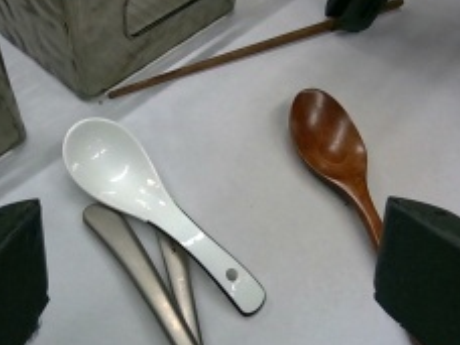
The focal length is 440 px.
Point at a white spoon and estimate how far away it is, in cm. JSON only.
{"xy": [107, 162], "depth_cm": 24.0}
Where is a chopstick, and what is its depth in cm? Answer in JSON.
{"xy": [327, 25], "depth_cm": 33.0}
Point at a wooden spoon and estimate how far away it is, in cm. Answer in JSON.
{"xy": [323, 134], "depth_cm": 25.2}
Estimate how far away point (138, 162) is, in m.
0.24
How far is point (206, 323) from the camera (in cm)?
20.8
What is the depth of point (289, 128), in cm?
26.2
